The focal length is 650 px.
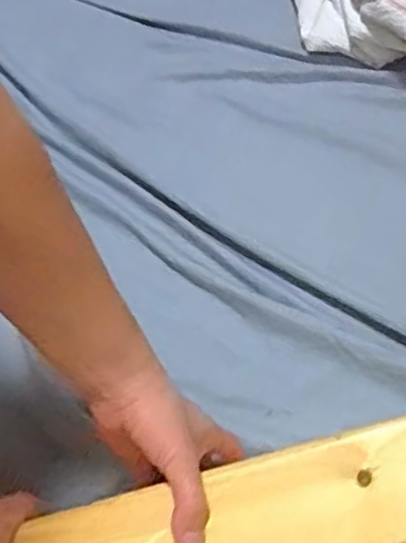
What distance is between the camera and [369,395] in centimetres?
55.3

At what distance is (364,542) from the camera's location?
1.395ft

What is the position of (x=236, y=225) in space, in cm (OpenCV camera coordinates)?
(3.3, -4.5, 62.1)

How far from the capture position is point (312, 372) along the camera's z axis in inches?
22.44

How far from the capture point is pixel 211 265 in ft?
2.014

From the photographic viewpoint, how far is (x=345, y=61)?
66.7 cm

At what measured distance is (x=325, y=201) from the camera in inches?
24.74

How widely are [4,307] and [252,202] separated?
0.950ft

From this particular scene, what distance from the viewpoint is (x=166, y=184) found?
642 mm

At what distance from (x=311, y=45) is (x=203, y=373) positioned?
362mm

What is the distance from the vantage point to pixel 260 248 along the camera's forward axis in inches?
24.12

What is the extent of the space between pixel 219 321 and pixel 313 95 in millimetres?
259

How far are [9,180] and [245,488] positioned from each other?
24.3cm

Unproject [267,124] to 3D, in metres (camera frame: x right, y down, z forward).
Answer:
(0.068, -0.155, 0.670)

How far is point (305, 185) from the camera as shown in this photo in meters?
0.637

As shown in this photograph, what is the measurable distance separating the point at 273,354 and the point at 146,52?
0.370 m

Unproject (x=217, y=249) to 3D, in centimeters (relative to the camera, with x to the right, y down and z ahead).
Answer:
(1.5, -2.3, 61.7)

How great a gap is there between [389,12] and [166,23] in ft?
0.874
